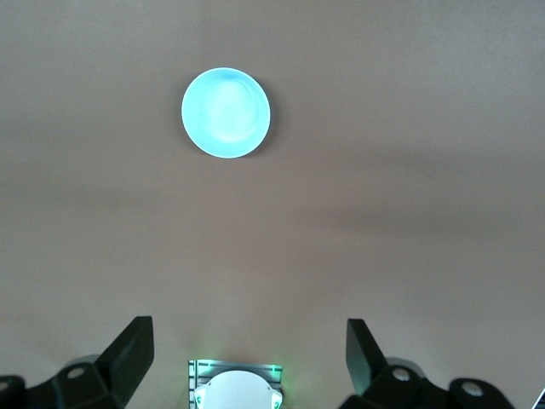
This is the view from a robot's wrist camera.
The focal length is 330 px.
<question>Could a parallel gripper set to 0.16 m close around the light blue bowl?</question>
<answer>Yep.</answer>
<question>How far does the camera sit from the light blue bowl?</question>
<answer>It's 0.485 m away.</answer>
